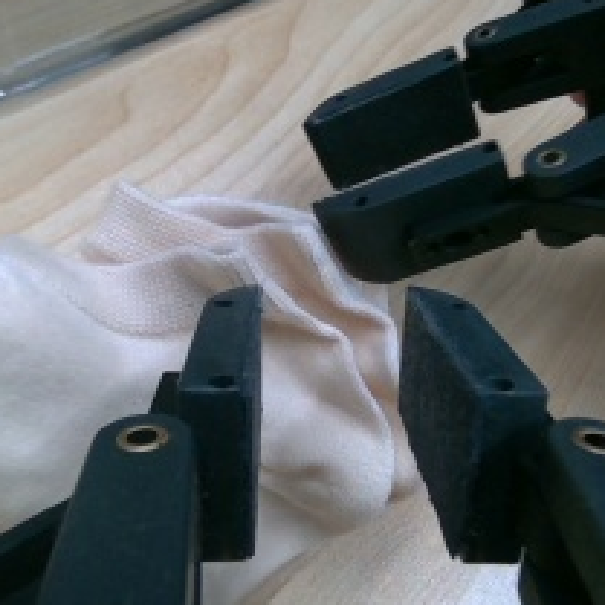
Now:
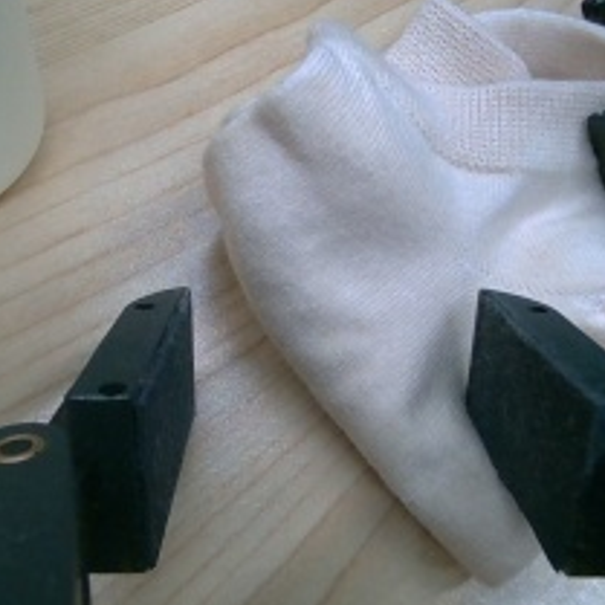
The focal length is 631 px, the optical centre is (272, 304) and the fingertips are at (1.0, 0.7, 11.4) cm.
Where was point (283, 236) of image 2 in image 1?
out of view
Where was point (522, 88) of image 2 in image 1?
[184, 262]
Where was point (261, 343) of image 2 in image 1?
out of view
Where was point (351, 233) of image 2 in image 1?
[21, 396]
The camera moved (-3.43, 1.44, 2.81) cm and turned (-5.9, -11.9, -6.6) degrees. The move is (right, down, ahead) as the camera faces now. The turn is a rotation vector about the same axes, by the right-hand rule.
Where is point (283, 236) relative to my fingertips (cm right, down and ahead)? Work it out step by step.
Same point in image 1: out of view, so can't triangulate
Depth: about 9.9 cm
Right of the camera = (x - centre x) * depth / focal length = (283 - 272) * 9.9 / 631 = 0.2 cm
Down from the camera = (y - centre y) * depth / focal length = (236 - 304) * 9.9 / 631 = -1.1 cm
Offset = (right, down, depth) - fingertips = (0.2, -1.1, 9.9) - (1.0, 0.7, 11.4) = (-0.8, -1.8, -1.5) cm
Between the fingers? no
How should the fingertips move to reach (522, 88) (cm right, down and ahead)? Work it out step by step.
Same point in image 1: (184, 262)
Lens distortion: small
With the camera's turn undone = (184, 262) rotated by (5.9, 11.9, 6.6) degrees = (324, 194)
Shift in x = 324 - 522 = -198 px
Pixels from centre = 324 - 272 = 52 px
Depth = (focal length * move right - pixels from centre * move ahead) / shift = (631 * (-3.43) - 52 * 2.81) / (-198) = (-2164.33 - 146.12) / (-198) = -2310.45 / (-198) = 11.7 cm
Right of the camera = (x - centre x) * depth / focal length = (522 - 272) * 11.7 / 631 = 4.6 cm
Down from the camera = (y - centre y) * depth / focal length = (88 - 304) * 11.7 / 631 = -4.0 cm
Offset = (right, down, depth) - fingertips = (4.6, -4.0, 11.7) - (1.0, 0.7, 11.4) = (3.6, -4.7, 0.3) cm
Between the fingers? no
